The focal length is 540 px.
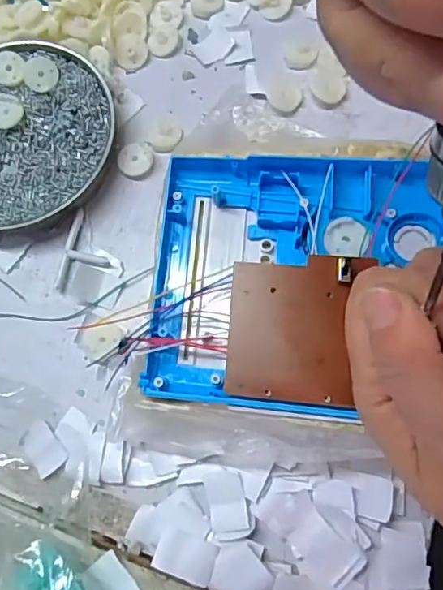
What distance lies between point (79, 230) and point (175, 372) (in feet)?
0.40

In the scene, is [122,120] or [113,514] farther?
[122,120]

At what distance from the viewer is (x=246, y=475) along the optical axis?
29.4 cm

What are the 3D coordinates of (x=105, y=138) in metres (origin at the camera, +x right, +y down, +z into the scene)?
(-0.077, -0.105, 0.351)

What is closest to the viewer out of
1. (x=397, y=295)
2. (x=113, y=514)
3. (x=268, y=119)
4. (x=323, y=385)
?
(x=397, y=295)

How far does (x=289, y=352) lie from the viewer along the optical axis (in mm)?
276

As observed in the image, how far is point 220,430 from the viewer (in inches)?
11.04

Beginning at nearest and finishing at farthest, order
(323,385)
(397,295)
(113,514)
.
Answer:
(397,295)
(323,385)
(113,514)

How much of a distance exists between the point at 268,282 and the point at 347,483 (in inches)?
4.33

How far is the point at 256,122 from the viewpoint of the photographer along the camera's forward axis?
342mm

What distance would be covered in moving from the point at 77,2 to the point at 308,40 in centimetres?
16.6

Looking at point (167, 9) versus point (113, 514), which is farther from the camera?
point (167, 9)

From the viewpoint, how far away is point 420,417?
176 mm

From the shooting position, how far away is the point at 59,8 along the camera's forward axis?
1.168 ft

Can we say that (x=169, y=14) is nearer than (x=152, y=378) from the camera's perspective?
No

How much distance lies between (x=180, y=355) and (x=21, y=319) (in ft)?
0.37

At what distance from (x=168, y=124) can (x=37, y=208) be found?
0.338ft

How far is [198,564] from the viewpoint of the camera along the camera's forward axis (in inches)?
11.32

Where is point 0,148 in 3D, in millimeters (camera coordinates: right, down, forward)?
(-152, -101, 357)

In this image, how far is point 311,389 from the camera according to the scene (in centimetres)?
27.3

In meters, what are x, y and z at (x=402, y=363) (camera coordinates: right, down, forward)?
(0.055, 0.020, 0.175)

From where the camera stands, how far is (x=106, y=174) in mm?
351

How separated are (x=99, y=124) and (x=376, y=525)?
0.28 meters
